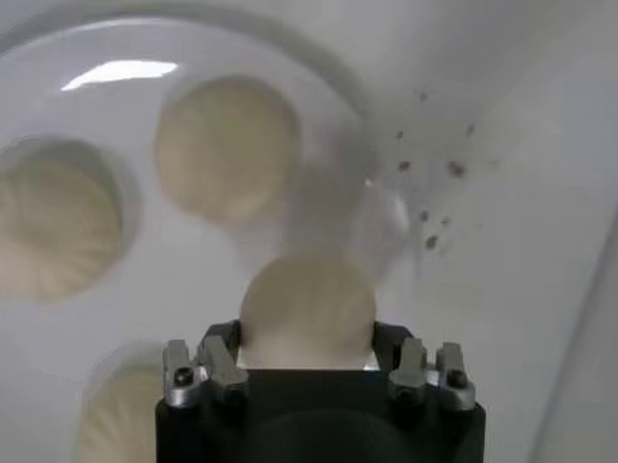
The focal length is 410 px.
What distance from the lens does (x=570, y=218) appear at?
33.1 centimetres

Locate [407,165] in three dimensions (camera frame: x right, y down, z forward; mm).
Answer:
(68, -46, 291)

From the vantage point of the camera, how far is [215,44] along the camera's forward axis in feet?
0.753

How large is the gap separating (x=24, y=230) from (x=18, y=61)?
0.089 m

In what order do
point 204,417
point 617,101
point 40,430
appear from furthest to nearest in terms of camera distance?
point 617,101 → point 40,430 → point 204,417

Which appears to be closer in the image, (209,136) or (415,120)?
(209,136)

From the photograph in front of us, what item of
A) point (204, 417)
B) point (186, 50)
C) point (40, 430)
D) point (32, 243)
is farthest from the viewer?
point (40, 430)

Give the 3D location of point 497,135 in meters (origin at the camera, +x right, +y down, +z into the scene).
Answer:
(0.136, -0.070, 0.304)

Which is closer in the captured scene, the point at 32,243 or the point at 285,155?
the point at 32,243

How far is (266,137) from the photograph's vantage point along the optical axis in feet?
0.844

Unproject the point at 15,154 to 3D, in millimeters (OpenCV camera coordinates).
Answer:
(-167, -44, 223)

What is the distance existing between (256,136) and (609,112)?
27.1 centimetres

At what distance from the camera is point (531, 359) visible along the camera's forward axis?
13.59 inches

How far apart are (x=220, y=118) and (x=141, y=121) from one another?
0.154ft

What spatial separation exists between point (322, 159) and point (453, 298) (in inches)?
5.87

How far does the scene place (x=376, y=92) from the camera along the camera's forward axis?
0.278 metres

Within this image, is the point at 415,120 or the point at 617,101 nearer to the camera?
the point at 415,120

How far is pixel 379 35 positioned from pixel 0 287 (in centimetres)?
27.0

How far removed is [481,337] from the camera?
0.330 meters

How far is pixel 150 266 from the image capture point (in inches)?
10.20

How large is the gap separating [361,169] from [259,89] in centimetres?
8.1

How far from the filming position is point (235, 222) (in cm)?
26.8

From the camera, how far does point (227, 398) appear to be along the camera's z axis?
144 mm
